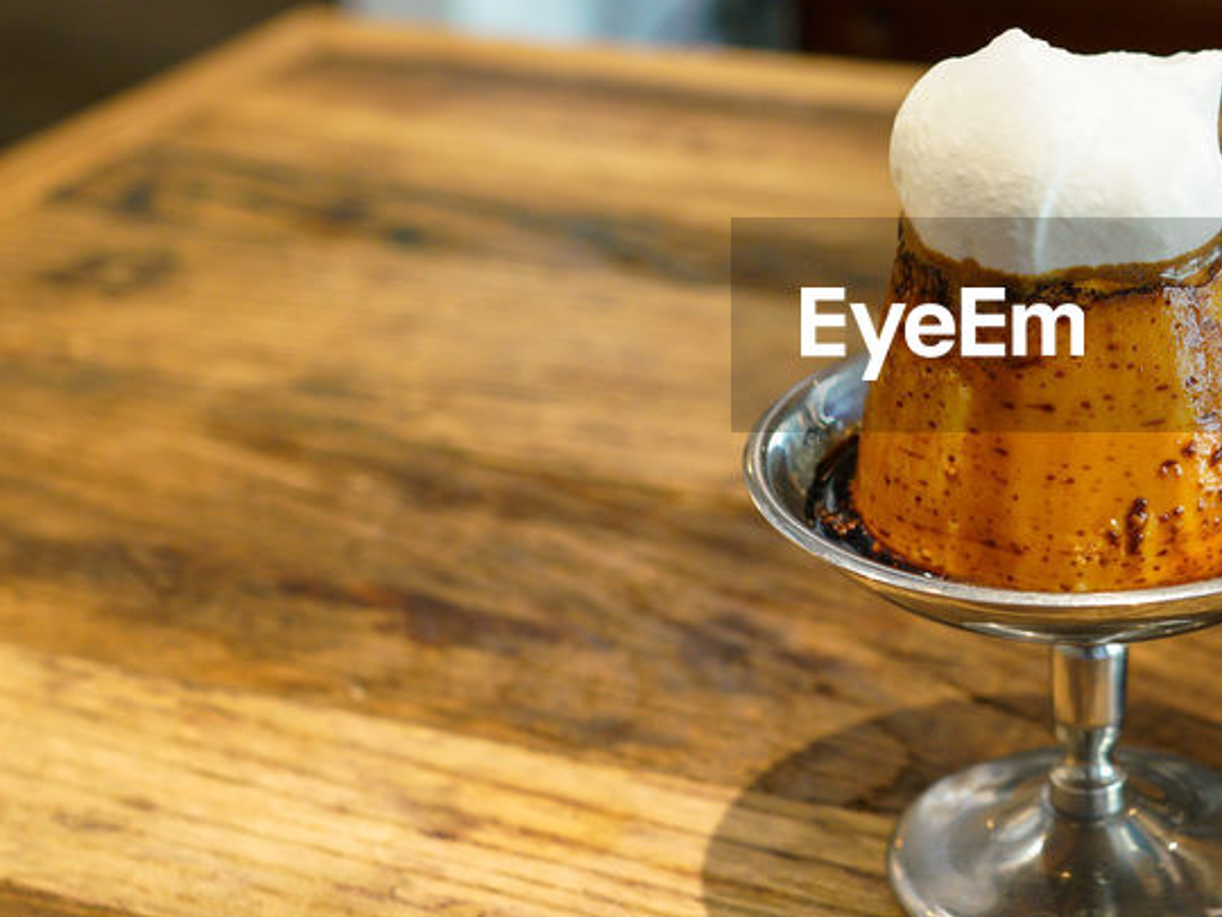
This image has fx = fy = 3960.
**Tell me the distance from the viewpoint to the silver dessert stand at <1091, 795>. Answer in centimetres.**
Depth: 65.1 cm.

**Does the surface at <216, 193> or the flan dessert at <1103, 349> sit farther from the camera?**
The surface at <216, 193> is deeper.

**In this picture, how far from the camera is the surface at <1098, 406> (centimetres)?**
I'd say 61.1 cm.

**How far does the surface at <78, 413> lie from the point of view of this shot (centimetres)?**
It's roughly 81.3 cm from the lens.

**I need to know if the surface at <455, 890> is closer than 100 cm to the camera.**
yes

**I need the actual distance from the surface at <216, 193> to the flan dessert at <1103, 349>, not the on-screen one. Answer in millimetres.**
Looks like 393 mm.

